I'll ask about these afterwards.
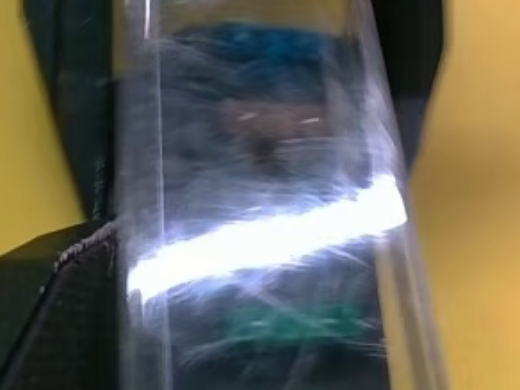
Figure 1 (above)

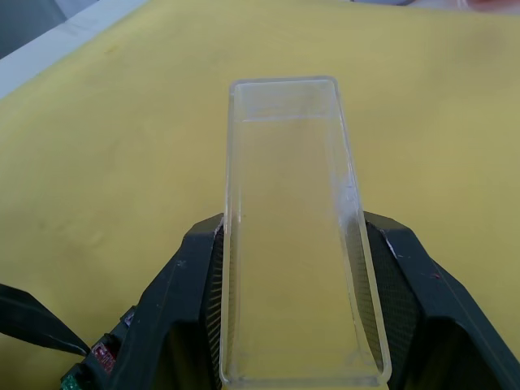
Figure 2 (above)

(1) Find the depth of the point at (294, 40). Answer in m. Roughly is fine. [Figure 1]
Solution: 0.12 m
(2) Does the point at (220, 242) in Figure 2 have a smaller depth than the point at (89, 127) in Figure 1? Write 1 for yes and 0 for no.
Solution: 1
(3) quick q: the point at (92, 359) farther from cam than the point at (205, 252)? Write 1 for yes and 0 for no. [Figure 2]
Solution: 1
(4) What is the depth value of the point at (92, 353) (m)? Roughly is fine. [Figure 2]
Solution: 0.14 m
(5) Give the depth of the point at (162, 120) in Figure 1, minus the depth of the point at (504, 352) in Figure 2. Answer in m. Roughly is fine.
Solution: 0.06 m
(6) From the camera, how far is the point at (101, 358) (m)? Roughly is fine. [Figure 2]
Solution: 0.14 m
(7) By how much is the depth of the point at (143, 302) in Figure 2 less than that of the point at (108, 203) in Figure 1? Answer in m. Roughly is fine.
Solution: 0.06 m
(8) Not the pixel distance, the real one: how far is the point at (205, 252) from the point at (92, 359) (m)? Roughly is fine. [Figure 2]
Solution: 0.11 m
